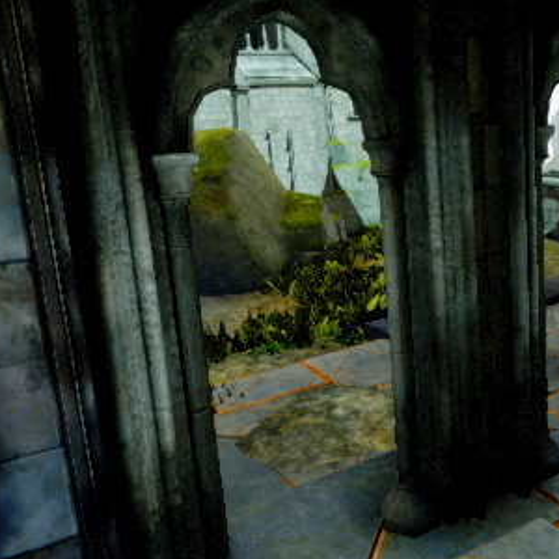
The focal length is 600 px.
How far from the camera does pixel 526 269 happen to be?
3336 mm

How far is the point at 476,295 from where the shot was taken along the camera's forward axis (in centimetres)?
315

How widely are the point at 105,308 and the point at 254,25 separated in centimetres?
139

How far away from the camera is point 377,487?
12.8 ft

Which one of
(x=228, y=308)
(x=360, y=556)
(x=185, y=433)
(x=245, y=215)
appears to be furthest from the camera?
(x=245, y=215)

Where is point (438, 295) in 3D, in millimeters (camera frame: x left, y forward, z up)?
(-865, 3131, -80)

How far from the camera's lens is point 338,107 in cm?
3173

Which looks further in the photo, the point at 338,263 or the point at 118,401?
the point at 338,263

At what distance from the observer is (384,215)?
122 inches

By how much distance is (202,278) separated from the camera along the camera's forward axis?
12.0m

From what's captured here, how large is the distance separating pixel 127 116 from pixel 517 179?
2.06 m

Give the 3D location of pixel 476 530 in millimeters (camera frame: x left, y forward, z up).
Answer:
(-1123, 3342, -1407)

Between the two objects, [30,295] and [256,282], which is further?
[256,282]

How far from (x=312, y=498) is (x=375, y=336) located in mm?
3328

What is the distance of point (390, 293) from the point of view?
10.5 feet

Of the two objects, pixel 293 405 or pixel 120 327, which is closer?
pixel 120 327

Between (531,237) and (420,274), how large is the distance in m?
0.74

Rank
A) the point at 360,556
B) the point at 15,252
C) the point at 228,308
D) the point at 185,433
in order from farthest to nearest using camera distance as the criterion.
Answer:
the point at 228,308, the point at 360,556, the point at 185,433, the point at 15,252

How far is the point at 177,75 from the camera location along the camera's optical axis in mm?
2541

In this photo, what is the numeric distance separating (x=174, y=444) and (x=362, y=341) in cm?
495

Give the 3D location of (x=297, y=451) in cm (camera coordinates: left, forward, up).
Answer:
(-15, 442, -124)

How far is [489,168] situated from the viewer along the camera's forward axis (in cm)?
319

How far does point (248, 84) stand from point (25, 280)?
24.8m
